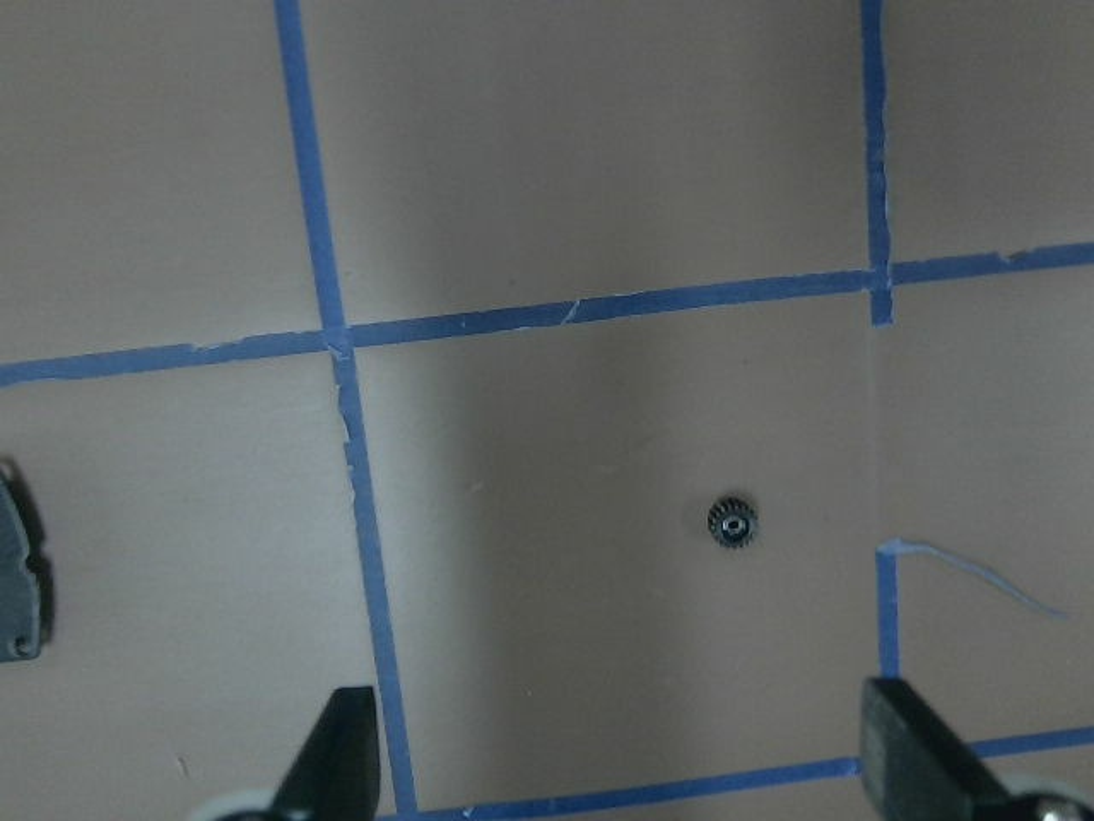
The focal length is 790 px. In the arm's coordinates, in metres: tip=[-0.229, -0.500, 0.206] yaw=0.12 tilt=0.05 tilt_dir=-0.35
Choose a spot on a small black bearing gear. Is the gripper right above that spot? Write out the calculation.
Small black bearing gear: pixel (730, 520)
Where the gripper would land: (560, 477)
Error right in the picture ≈ 0.078 m
Error up in the picture ≈ -0.021 m
Picture right, in the arm's axes = (cos(yaw), sin(yaw)) = (cos(0.12), sin(0.12)) = (0.993, 0.120)
Picture up, in the arm's axes = (-sin(yaw), cos(yaw)) = (-0.120, 0.993)
Move = error right · picture right + error up · picture up = 0.078 · (0.993, 0.120) + (-0.021) · (-0.120, 0.993) = (0.080, -0.011) m
Target = tip + move = (-0.229, -0.500) + (0.080, -0.011) = (-0.149, -0.511) m
Distance to move = √(0.080² + (-0.011)²) = 0.081 m
Lined up (within 0.02 m)? 0.081 ≥ 0.02, so no
